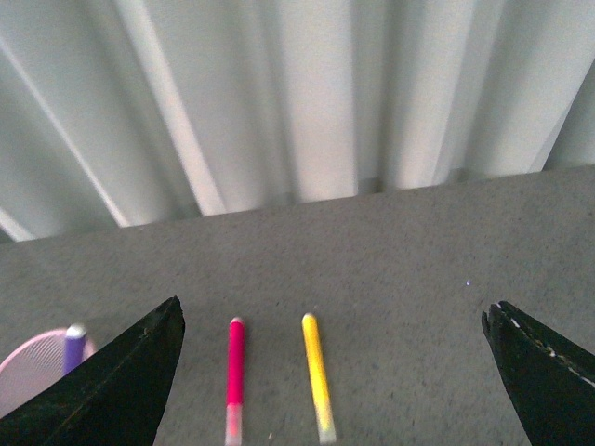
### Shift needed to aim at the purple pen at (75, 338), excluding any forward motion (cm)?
20.0 cm left / 17.3 cm down

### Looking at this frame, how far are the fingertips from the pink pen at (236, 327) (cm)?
around 34.8 cm

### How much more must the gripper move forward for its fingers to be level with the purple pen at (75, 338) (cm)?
around 15.0 cm

